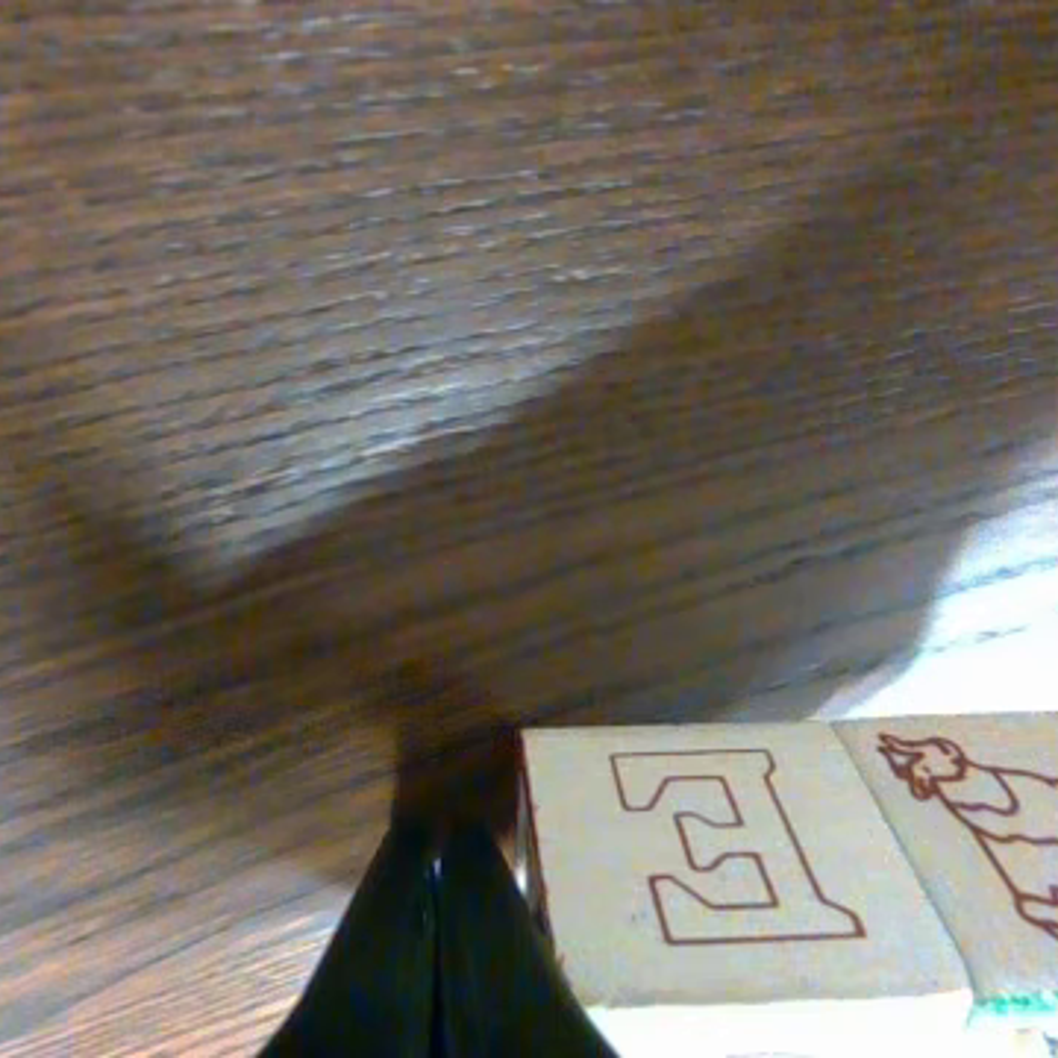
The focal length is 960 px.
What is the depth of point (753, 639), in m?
0.102
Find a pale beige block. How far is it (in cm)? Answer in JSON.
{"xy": [742, 921], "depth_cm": 7.6}
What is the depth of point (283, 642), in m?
0.078
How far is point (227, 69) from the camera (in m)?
0.058
